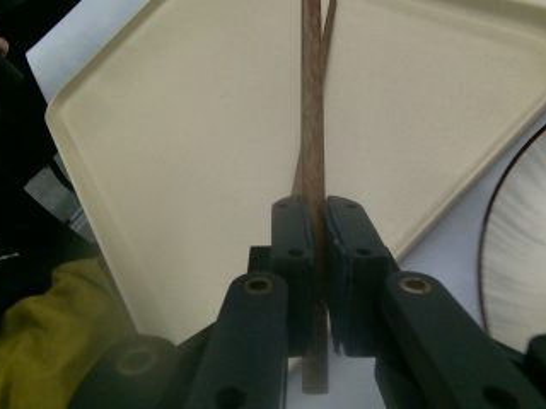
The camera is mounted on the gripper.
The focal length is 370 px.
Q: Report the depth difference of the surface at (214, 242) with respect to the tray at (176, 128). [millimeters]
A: About -67 mm.
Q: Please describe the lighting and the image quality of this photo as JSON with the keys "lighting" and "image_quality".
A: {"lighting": "dim indoor light", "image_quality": "slightly soft and grainy"}
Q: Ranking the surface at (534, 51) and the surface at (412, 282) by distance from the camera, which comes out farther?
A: The surface at (534, 51).
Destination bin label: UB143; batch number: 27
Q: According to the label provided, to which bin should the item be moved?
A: UB143
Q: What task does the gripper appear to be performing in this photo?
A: Handling thin wooden sticks over a tray
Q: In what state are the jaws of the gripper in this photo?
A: Closed on an object
